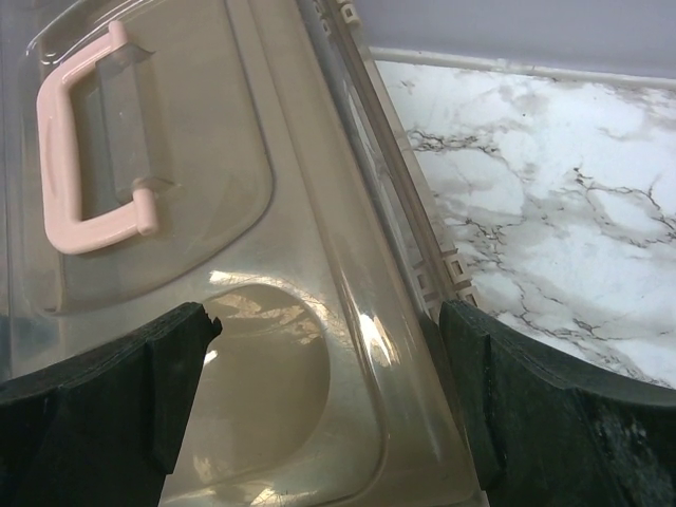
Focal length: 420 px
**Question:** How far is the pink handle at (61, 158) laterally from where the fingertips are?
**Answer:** 0.136 m left

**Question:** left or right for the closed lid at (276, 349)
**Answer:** Left

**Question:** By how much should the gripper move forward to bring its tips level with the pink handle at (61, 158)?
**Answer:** 0.093 m

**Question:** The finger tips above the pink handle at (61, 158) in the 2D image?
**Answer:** No

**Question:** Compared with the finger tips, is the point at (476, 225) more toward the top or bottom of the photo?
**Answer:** Top

